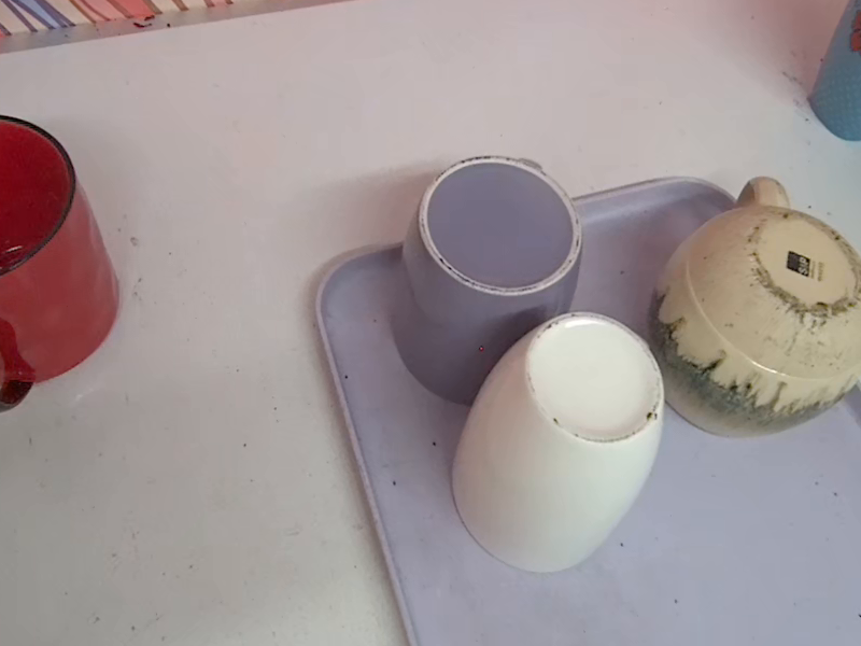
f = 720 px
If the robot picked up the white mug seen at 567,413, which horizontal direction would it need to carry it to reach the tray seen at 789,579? right
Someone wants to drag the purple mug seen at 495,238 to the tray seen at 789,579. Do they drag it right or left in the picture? right
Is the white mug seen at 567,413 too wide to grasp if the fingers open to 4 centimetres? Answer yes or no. yes
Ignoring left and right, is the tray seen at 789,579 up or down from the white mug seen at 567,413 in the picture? down
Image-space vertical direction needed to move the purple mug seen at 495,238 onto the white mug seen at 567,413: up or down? down
